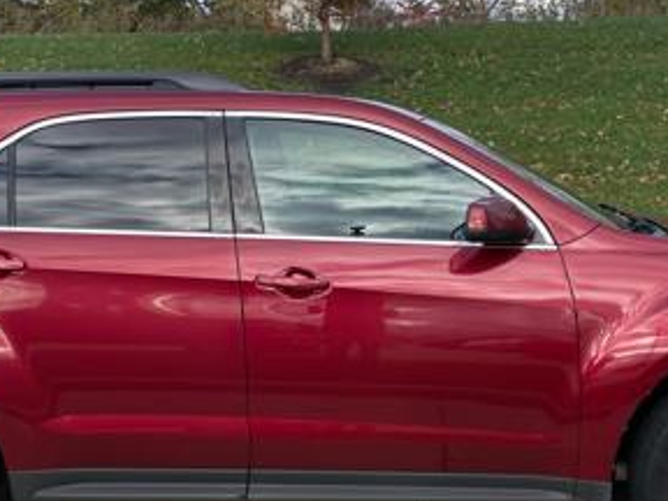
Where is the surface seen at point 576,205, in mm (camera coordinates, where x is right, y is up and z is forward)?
(852, 158, 3719)

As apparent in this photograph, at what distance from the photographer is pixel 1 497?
4.46 m

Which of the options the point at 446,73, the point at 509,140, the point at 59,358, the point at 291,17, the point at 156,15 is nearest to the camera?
the point at 59,358

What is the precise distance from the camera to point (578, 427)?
3.49m

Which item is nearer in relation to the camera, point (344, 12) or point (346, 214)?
point (346, 214)

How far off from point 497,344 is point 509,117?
36.2ft

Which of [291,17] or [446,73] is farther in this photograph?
[291,17]

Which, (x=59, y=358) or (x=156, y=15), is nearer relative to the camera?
(x=59, y=358)

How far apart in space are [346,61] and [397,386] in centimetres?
1311

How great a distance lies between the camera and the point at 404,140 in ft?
12.0

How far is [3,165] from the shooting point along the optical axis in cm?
360

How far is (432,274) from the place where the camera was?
3.48m

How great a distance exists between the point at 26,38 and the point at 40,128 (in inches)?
583

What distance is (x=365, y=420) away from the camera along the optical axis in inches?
138

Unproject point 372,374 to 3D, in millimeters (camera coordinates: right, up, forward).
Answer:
(126, -413, 3473)

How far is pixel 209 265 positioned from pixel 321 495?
0.88 metres

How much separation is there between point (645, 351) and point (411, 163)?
1.00 metres

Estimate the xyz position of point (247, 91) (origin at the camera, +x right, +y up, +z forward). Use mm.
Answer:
(-316, 574, 3794)

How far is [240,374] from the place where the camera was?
11.4ft

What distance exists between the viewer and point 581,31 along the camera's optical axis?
17.8 metres

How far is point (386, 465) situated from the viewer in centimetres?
354

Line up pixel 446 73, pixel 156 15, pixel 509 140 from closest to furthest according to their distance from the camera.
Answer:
pixel 509 140, pixel 446 73, pixel 156 15

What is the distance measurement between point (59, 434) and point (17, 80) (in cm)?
134
